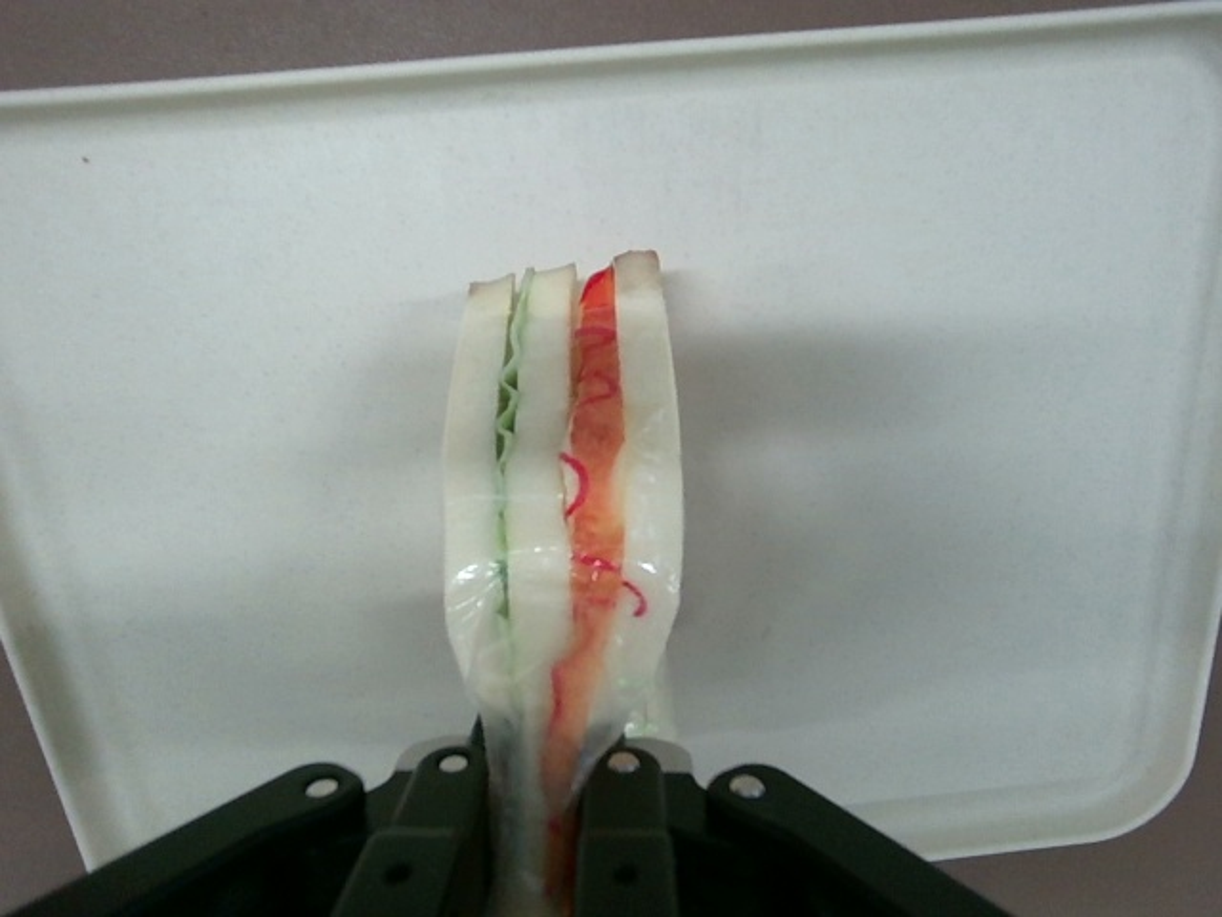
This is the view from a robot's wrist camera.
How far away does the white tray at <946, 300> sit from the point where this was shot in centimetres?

21.4

